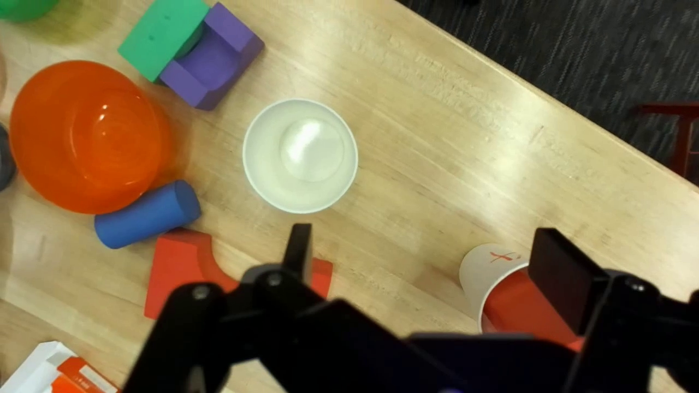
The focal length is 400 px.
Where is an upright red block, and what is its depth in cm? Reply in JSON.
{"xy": [527, 306], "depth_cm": 26.5}
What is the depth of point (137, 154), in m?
0.36
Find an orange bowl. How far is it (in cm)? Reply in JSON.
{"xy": [90, 137], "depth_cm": 35.6}
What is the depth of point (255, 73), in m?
0.35
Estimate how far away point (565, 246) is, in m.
0.14
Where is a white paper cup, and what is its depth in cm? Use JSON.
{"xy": [484, 272], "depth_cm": 31.5}
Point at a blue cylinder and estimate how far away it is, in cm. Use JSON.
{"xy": [147, 213], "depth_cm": 32.9}
